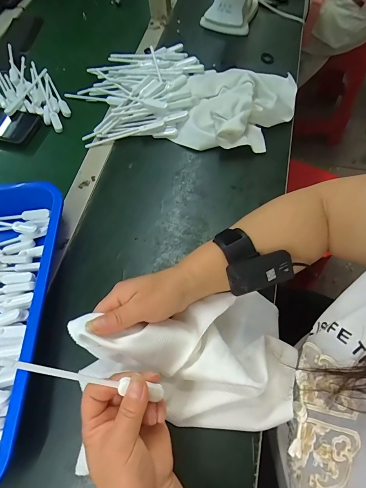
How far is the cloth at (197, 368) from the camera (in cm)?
29.2
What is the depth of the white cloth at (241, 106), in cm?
47.7
